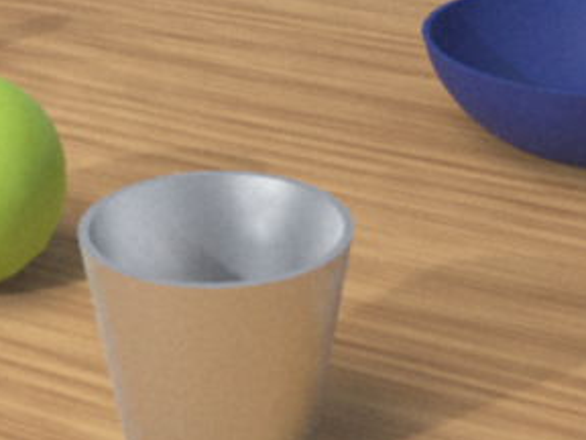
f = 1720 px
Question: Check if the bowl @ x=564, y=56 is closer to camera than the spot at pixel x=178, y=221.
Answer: Nope.

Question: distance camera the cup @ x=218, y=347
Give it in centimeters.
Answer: 47.3 centimeters.

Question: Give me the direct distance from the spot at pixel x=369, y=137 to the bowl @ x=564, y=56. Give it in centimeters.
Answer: 11.0 centimeters.

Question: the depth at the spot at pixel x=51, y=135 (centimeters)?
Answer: 61.4 centimeters.

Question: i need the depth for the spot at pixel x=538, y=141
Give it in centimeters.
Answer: 70.1 centimeters.

